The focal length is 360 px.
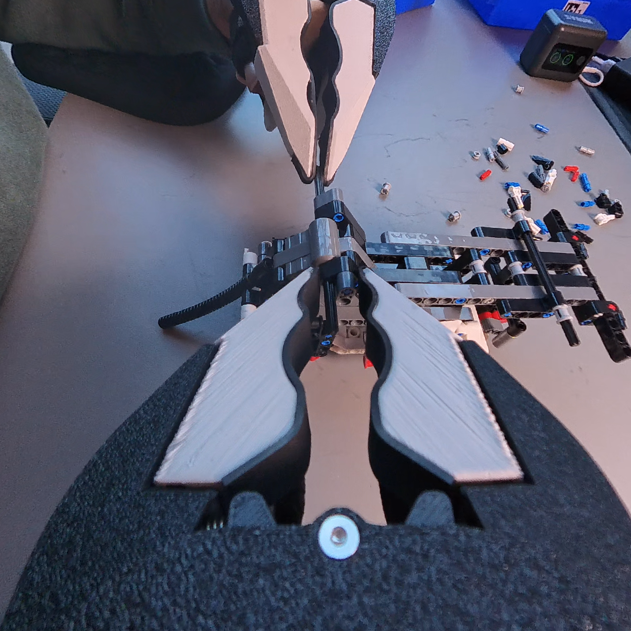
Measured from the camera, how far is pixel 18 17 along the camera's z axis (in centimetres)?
28.1

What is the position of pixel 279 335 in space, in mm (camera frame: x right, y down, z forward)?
(-9, 5, 99)

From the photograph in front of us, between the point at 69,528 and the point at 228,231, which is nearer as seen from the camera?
the point at 69,528

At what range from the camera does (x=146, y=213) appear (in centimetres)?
25.9

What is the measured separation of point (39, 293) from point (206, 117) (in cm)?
19.2

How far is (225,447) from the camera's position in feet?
0.231

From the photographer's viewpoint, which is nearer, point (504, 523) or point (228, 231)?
point (504, 523)

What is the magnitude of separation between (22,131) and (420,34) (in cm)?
46.1

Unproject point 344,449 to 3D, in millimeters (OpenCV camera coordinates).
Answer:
(18, 74, 198)

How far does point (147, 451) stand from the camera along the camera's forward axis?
71 mm

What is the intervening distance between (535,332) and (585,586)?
0.784ft

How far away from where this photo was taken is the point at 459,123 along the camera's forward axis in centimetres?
36.5

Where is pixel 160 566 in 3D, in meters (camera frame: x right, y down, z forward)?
(-0.021, 0.034, 0.051)

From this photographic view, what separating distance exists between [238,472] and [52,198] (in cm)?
27.3

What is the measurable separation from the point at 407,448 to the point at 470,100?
0.451m

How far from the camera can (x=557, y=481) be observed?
6.0cm

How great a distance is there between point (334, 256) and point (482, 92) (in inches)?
15.68

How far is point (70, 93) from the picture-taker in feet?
1.009

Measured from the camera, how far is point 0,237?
21.4cm

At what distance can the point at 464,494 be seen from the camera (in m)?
0.061
